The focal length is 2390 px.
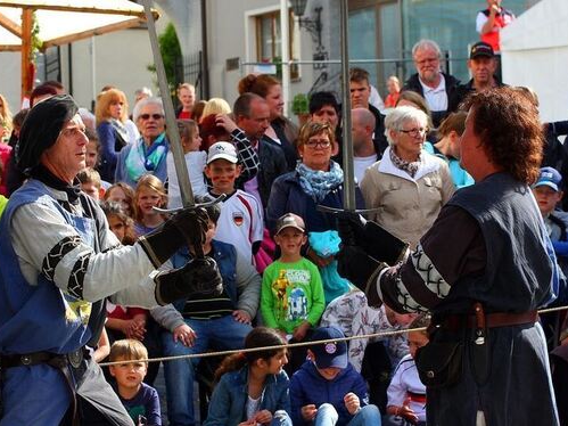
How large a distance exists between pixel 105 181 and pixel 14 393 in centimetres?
872

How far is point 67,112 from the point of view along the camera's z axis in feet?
26.6

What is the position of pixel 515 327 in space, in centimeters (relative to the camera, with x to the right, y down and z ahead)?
(77, 38, 795)

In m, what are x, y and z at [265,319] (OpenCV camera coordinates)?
(-0.10, 0.61, 13.61)

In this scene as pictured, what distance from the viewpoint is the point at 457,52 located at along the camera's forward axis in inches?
1236

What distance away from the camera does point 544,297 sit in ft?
26.4

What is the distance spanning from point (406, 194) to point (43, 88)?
12.7ft

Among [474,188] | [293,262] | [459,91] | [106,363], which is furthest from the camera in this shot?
[459,91]

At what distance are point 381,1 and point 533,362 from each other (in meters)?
26.3

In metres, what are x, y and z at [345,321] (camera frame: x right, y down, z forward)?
(0.35, 0.61, 13.39)

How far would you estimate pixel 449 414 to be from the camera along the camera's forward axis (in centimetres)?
803

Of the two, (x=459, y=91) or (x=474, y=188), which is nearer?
(x=474, y=188)

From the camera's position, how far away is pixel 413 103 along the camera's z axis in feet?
52.7

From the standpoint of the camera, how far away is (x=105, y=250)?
8.43 m

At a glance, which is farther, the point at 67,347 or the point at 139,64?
the point at 139,64

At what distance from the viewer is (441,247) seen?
7701 millimetres

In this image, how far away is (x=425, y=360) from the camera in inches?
315

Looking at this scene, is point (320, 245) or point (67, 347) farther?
point (320, 245)

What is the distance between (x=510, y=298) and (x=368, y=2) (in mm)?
26886

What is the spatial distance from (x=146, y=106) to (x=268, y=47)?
22.0 metres

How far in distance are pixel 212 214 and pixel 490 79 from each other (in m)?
9.58

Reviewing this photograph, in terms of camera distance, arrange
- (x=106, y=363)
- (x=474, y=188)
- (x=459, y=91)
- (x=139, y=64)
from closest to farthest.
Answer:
(x=474, y=188) < (x=106, y=363) < (x=459, y=91) < (x=139, y=64)

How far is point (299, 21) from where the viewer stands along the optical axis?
35238mm
